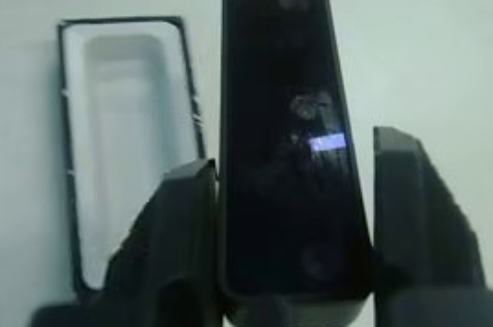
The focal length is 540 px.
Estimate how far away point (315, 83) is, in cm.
11.5
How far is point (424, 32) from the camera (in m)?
0.268
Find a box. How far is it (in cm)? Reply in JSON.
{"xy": [122, 133], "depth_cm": 21.3}
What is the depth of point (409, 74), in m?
0.258
